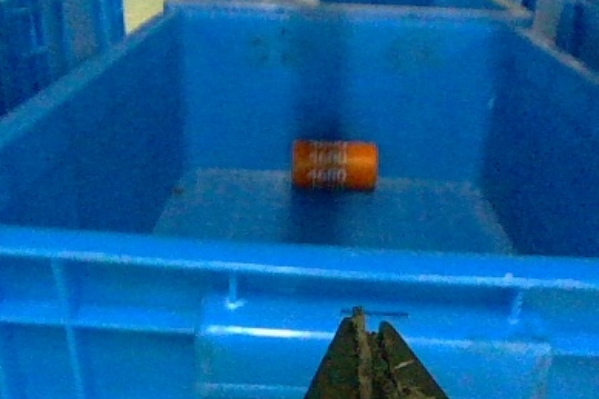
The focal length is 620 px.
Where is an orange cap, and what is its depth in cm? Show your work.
Location: (325, 165)
Edges: (293, 164), (376, 166)
Size in the image = √((376 − 293)² + (166 − 164)²) = 83 px
Physical size ≈ 7.6 cm
Distance from the camera = focal length × physical size ÷ size in the image = 620 × 7.6 ÷ 83 = 56.8 cm
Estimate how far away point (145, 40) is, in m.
0.461
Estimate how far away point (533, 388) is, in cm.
18.1
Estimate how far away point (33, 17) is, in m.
0.689
